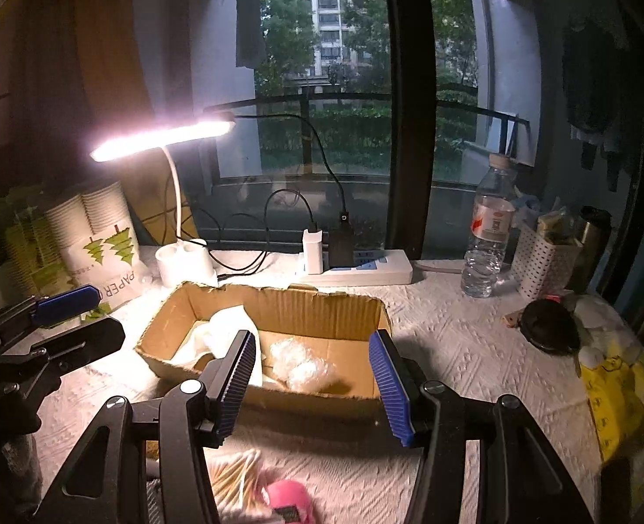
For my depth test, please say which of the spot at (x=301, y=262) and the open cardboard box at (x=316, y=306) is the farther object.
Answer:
the spot at (x=301, y=262)
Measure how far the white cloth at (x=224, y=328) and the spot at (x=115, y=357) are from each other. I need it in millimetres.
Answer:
185 mm
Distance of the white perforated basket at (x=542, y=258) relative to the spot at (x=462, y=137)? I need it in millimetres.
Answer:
298 mm
